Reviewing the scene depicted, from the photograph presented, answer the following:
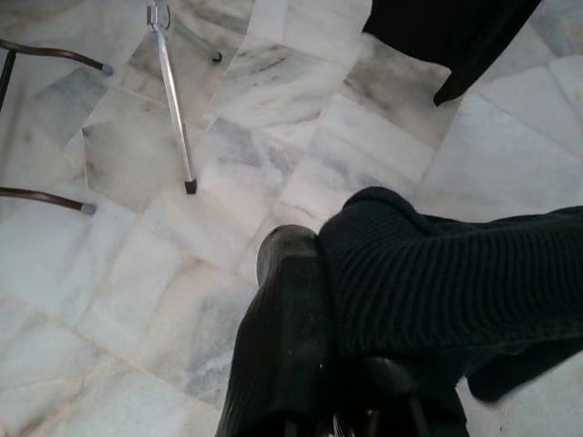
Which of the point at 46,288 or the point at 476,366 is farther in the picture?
the point at 46,288

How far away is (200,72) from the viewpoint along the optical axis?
1.000 m

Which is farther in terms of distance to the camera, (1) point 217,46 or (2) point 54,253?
(1) point 217,46

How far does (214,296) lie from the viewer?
2.532ft

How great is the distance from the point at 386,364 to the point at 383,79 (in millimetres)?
995

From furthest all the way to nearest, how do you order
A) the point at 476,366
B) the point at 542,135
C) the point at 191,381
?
1. the point at 542,135
2. the point at 191,381
3. the point at 476,366

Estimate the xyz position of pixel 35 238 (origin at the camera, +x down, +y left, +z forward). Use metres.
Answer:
(0.049, 0.597, 0.841)

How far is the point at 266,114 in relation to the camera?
0.931 m

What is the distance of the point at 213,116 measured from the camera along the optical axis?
937 mm

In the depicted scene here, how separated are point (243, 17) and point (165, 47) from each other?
46.6cm

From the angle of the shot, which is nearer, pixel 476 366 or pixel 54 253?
pixel 476 366

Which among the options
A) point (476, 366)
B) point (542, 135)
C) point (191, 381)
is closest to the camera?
point (476, 366)

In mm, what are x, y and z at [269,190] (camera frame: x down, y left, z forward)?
(-61, 59, 853)

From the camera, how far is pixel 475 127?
0.892 meters

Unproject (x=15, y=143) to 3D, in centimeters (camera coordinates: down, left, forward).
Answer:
(-18.8, 71.1, 93.0)

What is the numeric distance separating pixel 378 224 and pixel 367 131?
86.3 cm

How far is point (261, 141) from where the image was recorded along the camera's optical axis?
90.1 cm

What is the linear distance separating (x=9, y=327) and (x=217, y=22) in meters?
0.946

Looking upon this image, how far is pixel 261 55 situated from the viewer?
1.015 metres

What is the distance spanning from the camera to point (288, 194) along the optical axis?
84.6 centimetres

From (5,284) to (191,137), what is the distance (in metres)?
0.528

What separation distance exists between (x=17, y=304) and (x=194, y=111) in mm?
595

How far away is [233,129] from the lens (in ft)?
3.011
